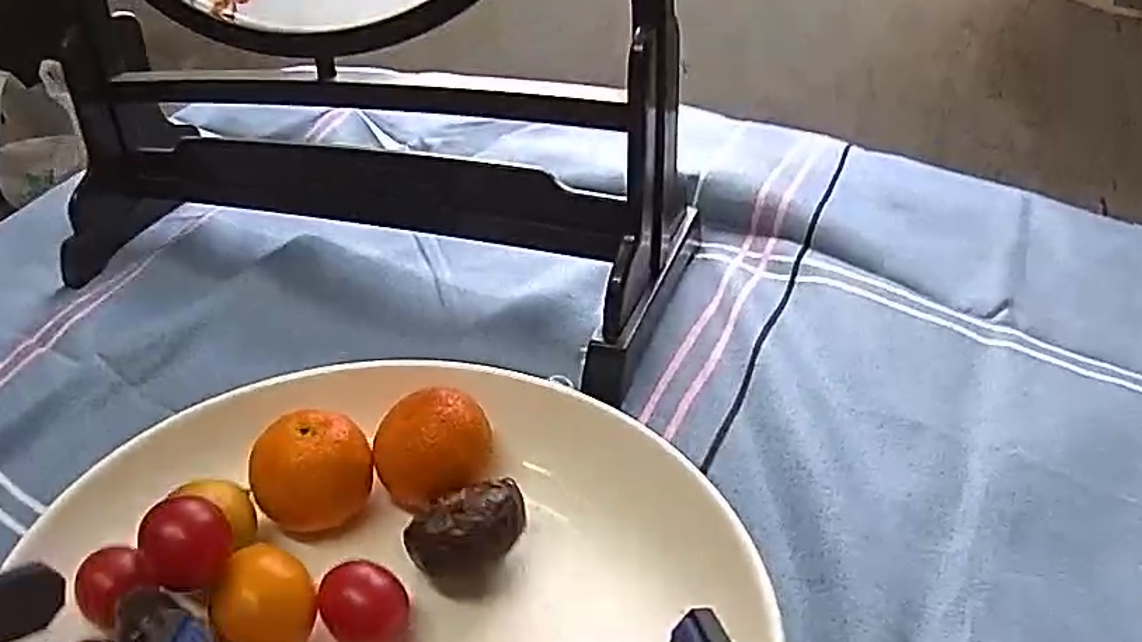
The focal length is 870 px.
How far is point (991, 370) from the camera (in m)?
0.347
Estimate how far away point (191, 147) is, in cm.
49.6
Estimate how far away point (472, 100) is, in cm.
38.4
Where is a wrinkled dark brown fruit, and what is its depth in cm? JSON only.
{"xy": [473, 529], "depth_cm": 27.5}
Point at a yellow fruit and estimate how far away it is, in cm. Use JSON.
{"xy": [230, 498], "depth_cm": 28.6}
